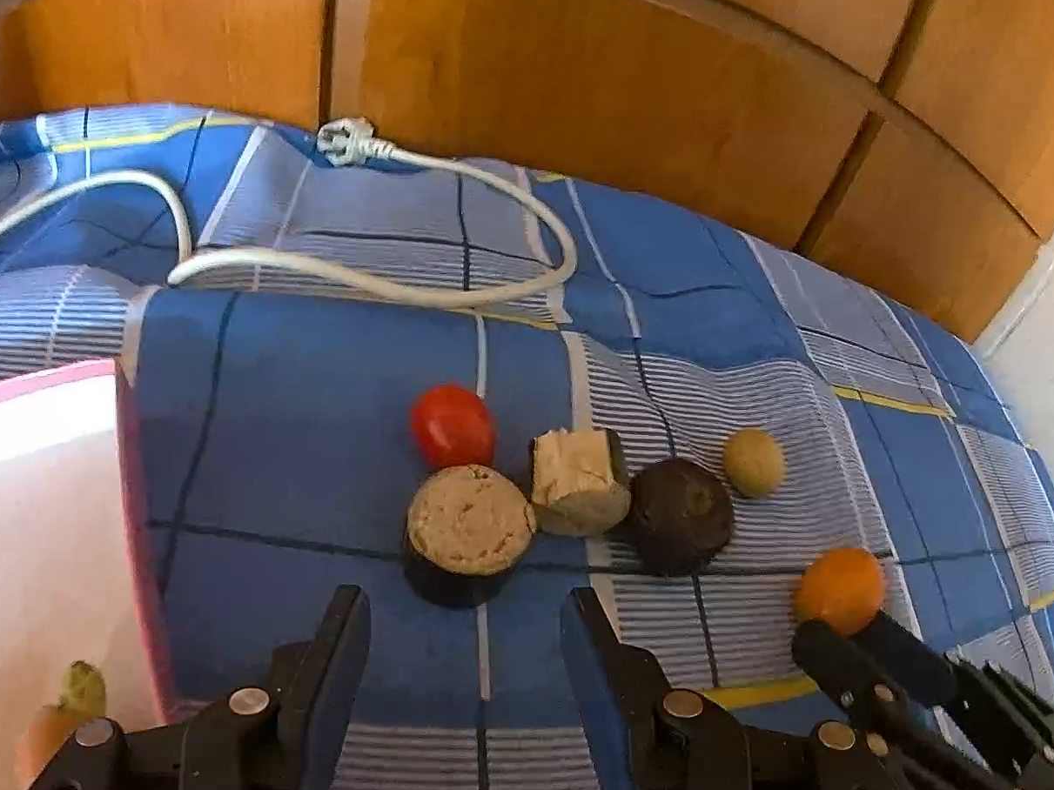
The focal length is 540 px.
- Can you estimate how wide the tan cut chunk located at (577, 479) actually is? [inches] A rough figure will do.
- ~1 inch
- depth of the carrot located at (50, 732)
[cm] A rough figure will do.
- ~8 centimetres
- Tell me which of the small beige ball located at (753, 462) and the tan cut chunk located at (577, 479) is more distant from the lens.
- the small beige ball
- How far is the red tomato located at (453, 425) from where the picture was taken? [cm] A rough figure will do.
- ~16 centimetres
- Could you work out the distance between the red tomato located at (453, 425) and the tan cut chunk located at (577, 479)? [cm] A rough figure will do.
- ~4 centimetres
